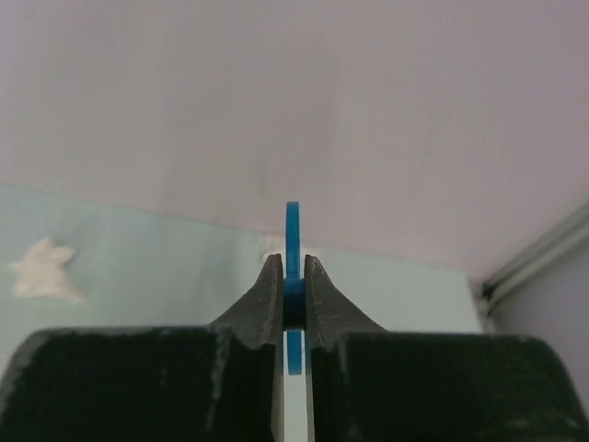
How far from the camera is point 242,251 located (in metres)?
0.454

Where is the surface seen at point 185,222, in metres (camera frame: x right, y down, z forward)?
(-0.144, -0.001, 0.459)

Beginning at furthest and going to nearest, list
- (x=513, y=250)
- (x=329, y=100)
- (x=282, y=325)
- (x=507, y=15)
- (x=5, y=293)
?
(x=513, y=250), (x=5, y=293), (x=329, y=100), (x=507, y=15), (x=282, y=325)

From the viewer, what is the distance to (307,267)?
5.00 inches

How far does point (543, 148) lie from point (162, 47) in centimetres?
36.8

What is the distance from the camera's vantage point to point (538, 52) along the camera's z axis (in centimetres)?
28.3

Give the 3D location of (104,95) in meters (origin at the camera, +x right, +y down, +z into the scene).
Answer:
(-0.179, -0.118, 0.329)

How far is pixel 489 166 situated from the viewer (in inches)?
14.80

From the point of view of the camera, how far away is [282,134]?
14.05 inches

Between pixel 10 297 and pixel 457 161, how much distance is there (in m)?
0.471

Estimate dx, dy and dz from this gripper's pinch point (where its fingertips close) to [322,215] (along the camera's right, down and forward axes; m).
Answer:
(0.031, -0.027, 0.299)

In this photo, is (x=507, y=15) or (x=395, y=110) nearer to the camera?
(x=507, y=15)

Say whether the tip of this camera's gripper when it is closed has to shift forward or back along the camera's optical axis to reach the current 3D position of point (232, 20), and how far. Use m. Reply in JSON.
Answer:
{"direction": "forward", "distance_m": 0.125}

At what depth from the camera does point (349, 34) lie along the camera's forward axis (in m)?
0.279

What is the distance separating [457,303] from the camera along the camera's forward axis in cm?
49.2

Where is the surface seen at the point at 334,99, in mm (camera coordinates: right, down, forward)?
(32, -111, 324)

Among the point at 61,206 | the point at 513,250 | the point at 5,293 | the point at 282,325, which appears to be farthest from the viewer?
the point at 513,250

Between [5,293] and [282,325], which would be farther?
[5,293]

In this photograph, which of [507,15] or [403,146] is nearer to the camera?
[507,15]

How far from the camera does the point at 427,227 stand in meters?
0.460

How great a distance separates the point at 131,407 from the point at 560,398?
1.51 inches

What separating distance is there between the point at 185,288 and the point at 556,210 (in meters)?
0.444

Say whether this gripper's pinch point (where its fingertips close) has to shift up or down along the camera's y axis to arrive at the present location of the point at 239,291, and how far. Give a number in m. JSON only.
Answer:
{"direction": "down", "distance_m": 0.062}

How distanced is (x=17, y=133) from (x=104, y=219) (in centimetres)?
12.3

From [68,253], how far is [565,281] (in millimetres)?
578

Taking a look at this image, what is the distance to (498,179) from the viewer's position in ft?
1.278

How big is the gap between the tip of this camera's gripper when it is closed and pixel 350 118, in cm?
22.7
